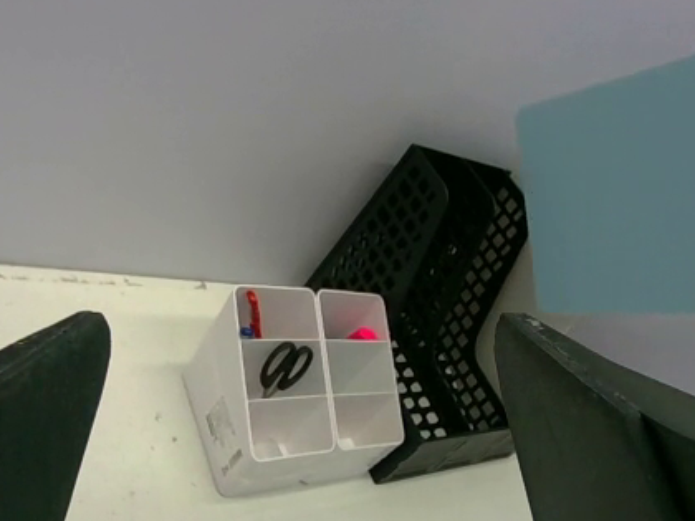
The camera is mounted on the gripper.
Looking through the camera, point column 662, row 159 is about 54.5 centimeters away.
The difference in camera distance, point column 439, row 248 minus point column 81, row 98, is 23.3 centimeters.
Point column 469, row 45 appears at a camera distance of 66.0 centimeters.
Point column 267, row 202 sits 72.1 centimeters from the camera.
